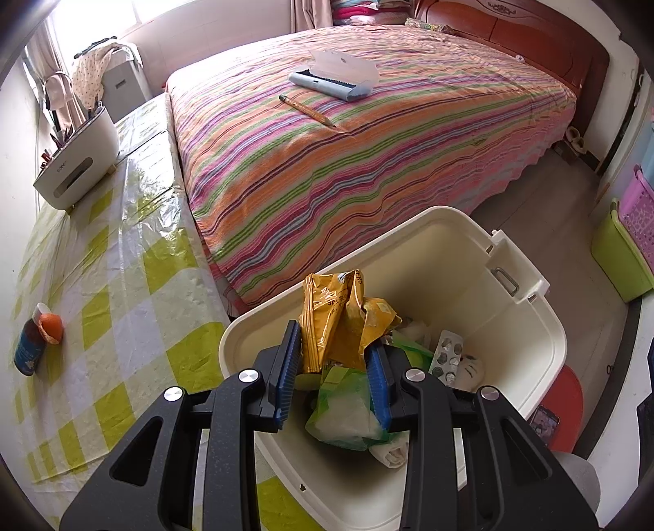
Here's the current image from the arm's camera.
Could you work out the distance between the point at <443, 132> and the point at <470, 340>?
1. 8.2 in
2. 5.3 in
3. 12.7 in
4. 19.8 in
=> 3.
Report the point-to-point distance between the point at <472, 100> and the point at <288, 470>.
1. 10.6 in
2. 22.9 in
=> 2.
At what distance from the camera does the point at <344, 426> appear?
1. 11.8 in
2. 6.7 in
=> 2.
Distance of the point at <443, 132> from the lens?
1. 26.1 in
2. 97.5 in
3. 50.4 in
4. 13.5 in
=> 4.
Order the point at <470, 340> and the point at <537, 252> by distance to the camera: which is closest?
1. the point at <537, 252>
2. the point at <470, 340>
=> 2.
Which is farther out, the point at <216, 143> or the point at <472, 100>?
1. the point at <216, 143>
2. the point at <472, 100>
=> 2.
In this picture, how far from the camera is the point at <288, 470>?
1. 4.1 in
2. 1.1 in
3. 2.1 in
=> 1.
